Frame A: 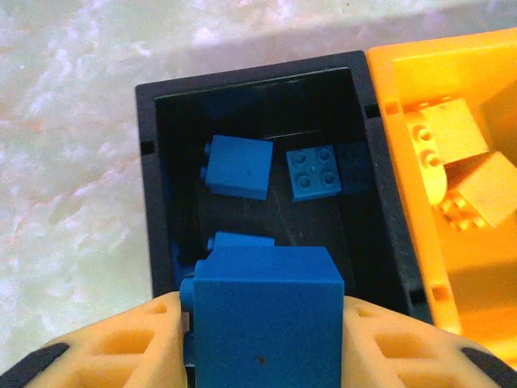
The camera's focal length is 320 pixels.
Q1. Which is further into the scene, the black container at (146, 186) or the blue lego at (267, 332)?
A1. The black container

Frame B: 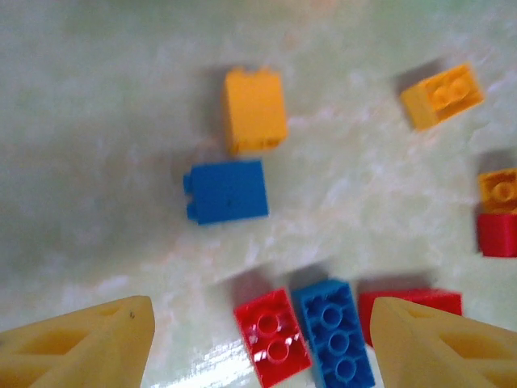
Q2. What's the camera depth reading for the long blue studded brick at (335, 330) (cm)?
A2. 18.6 cm

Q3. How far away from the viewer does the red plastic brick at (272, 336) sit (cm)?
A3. 18.0 cm

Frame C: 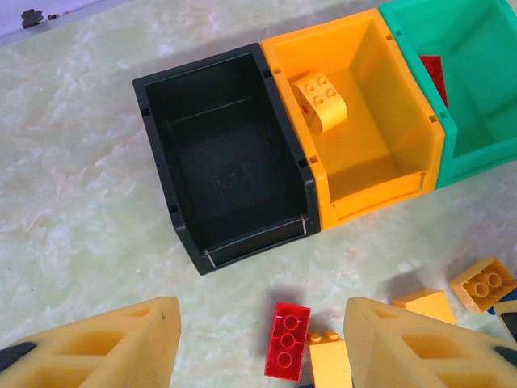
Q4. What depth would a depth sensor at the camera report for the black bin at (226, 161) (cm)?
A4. 34.4 cm

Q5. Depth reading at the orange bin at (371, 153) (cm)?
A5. 34.7 cm

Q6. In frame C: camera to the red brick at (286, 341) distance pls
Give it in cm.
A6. 29.0 cm

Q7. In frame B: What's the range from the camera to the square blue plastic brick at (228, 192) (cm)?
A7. 17.0 cm

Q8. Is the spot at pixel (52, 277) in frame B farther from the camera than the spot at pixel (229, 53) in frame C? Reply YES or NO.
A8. NO

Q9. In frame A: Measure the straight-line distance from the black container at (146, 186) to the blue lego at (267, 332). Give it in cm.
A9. 10.1 cm

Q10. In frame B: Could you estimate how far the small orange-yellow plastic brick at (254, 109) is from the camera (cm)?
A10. 17.8 cm

